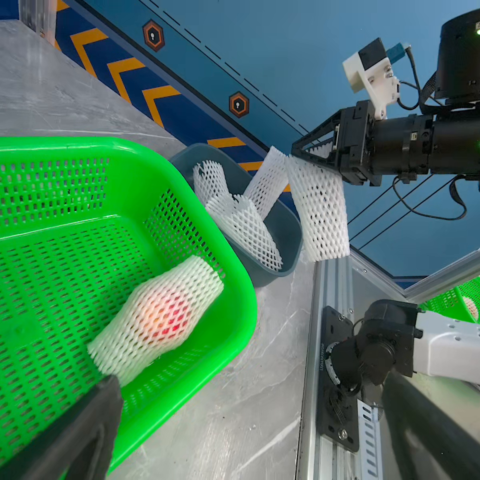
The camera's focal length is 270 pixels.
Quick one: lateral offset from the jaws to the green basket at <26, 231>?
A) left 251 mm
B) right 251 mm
A)
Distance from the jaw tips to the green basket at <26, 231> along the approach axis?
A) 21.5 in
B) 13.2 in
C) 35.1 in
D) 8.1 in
D)
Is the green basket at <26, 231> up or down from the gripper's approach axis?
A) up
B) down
B)
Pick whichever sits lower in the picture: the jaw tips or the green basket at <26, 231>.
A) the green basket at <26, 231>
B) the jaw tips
B)
